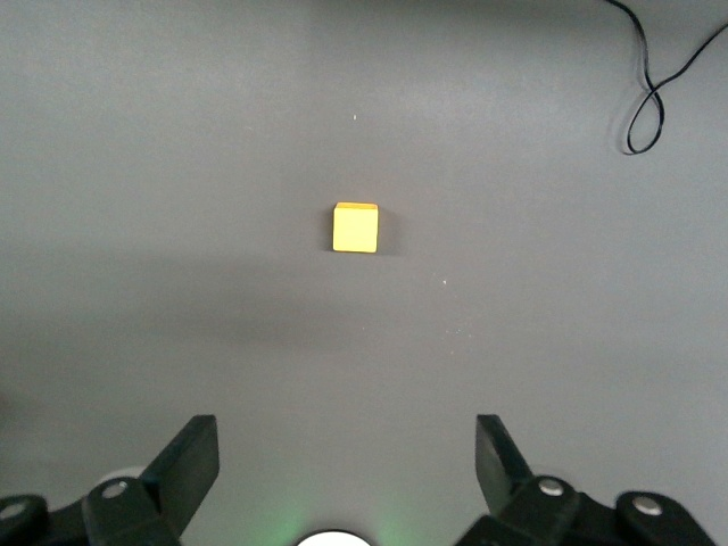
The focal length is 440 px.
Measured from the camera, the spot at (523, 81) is 510 mm away.
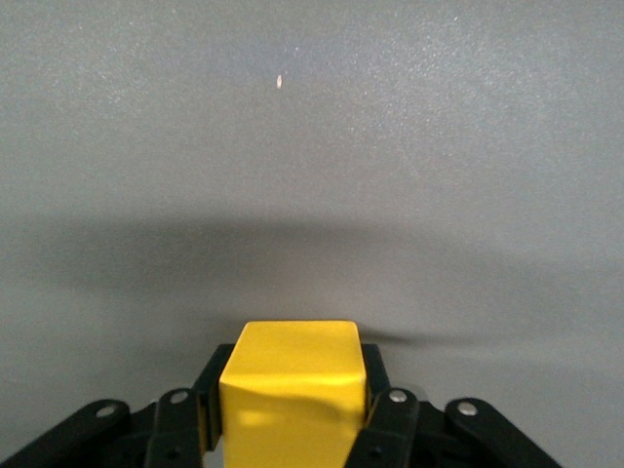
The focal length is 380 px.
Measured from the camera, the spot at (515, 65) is 153 mm away.
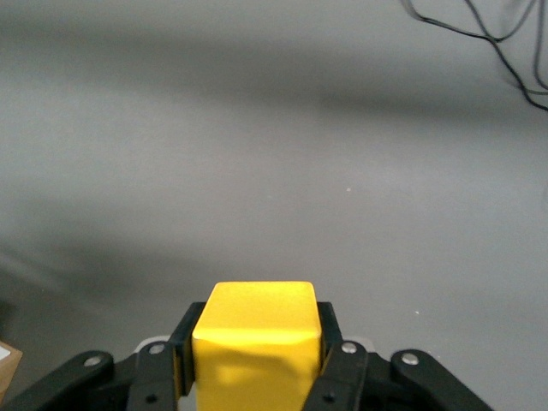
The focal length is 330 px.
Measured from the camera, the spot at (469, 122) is 510 mm away.
